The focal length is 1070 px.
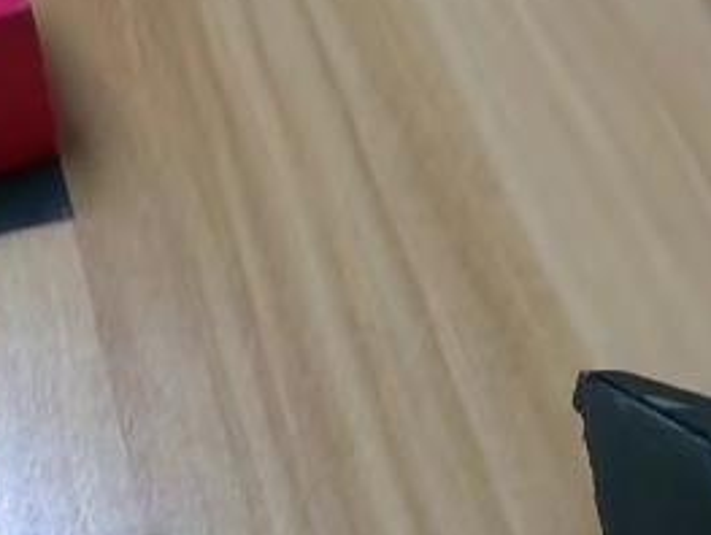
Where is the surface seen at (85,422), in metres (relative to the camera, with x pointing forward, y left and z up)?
(0.174, 0.045, -0.026)

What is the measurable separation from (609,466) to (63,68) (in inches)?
5.53

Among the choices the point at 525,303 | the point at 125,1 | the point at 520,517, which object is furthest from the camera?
the point at 125,1

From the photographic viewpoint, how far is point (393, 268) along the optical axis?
7.82 inches

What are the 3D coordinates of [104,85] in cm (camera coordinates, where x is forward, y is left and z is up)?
(21.1, 5.0, 3.6)

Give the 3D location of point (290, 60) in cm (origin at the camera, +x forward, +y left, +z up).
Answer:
(22.1, 1.4, 4.1)

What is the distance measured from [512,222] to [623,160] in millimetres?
27

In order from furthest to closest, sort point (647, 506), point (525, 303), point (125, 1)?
1. point (125, 1)
2. point (525, 303)
3. point (647, 506)

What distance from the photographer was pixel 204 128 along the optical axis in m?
0.209

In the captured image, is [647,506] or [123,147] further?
[123,147]

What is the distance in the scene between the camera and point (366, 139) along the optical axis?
0.213 meters

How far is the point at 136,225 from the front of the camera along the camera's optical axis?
196mm

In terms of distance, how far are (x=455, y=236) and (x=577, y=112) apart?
0.130 feet

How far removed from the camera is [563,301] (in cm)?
20.0

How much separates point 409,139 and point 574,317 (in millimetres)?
47

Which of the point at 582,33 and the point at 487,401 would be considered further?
the point at 582,33

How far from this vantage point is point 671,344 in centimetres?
19.9

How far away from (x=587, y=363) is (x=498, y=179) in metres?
0.040

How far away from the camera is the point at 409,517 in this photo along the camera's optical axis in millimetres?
174

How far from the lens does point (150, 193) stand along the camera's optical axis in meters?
0.200

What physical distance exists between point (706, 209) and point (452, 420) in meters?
0.068

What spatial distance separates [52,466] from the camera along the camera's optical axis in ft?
0.556
